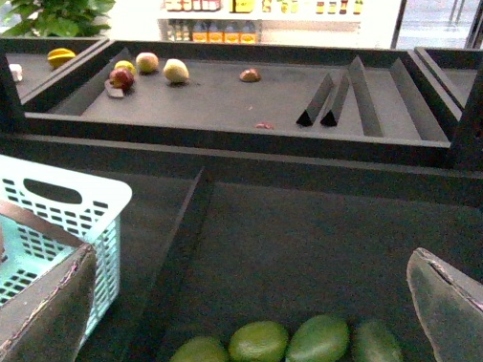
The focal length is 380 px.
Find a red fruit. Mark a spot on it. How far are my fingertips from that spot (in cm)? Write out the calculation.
Where the fingertips would meet: at (250, 259), depth: about 10.0 cm
Red fruit: at (120, 76), depth: about 126.8 cm
Ahead = object depth - fingertip depth = 126.8 - 10.0 = 116.8 cm
Right of the fingertips: about -33.9 cm
Down from the fingertips: about -34.9 cm
Distance = sqrt(ahead^2 + right^2 + down^2) = sqrt(116.8^2 + (-33.9)^2 + (-34.9)^2) = 126.5 cm
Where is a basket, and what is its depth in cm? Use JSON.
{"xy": [91, 202], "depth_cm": 49.6}
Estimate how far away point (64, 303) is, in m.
0.082
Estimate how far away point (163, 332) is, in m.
0.523
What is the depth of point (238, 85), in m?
1.319
